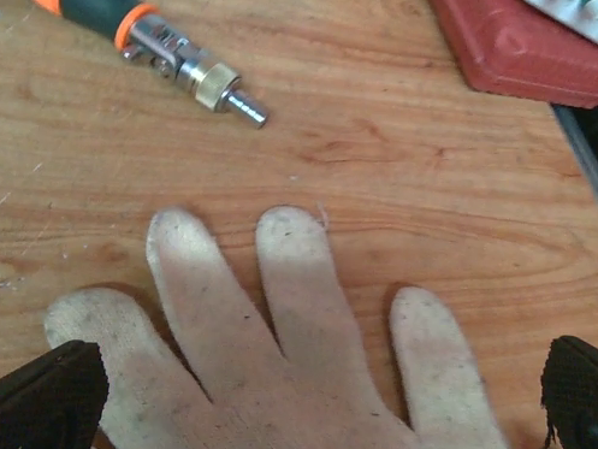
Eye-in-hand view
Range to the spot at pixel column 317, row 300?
About 18.0 cm
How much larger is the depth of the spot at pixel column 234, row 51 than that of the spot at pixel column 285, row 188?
About 3.3 cm
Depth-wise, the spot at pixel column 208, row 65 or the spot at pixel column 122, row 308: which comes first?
The spot at pixel column 122, row 308
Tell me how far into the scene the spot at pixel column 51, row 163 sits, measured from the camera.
About 18.5 cm
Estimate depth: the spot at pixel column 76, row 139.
About 19.3 cm
